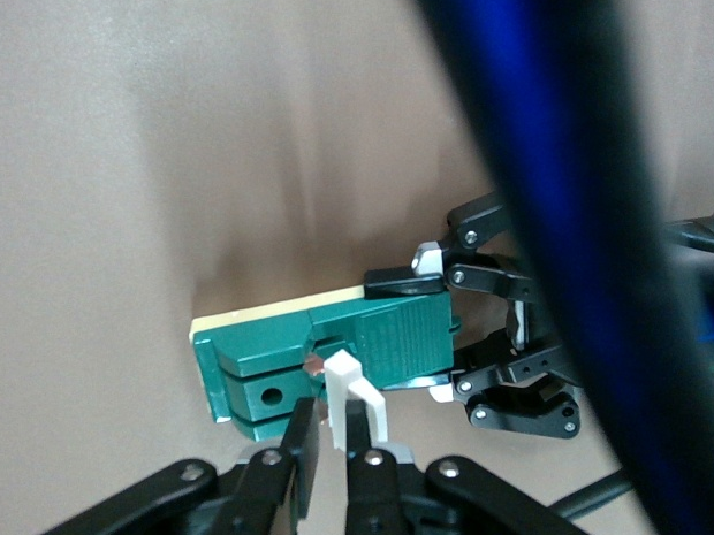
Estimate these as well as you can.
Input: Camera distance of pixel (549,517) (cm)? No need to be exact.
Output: 9 cm
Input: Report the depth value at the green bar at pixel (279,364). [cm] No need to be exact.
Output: 18 cm
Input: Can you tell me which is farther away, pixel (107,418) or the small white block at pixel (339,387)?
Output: pixel (107,418)
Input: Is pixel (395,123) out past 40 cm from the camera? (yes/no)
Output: no
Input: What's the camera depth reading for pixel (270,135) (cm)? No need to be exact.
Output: 19 cm
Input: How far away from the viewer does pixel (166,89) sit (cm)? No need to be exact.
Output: 18 cm
